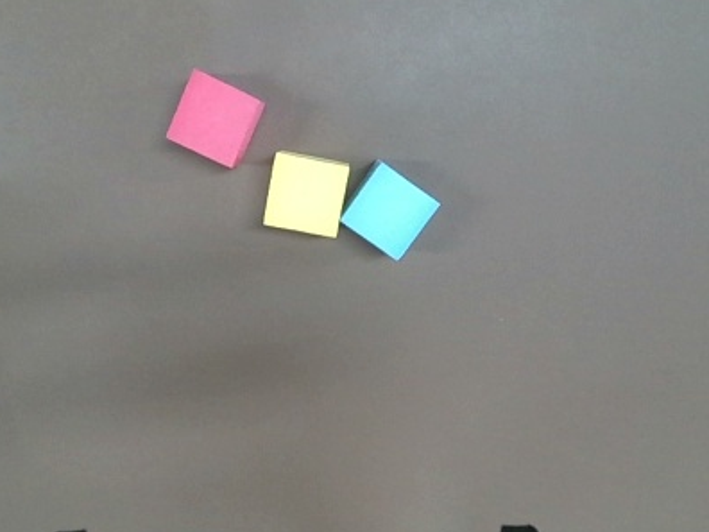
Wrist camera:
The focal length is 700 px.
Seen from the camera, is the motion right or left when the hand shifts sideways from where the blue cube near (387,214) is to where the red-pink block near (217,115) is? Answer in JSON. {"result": "left"}
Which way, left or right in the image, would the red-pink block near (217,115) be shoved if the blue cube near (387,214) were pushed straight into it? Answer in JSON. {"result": "left"}
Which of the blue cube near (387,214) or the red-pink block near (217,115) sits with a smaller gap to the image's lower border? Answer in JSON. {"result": "the blue cube"}
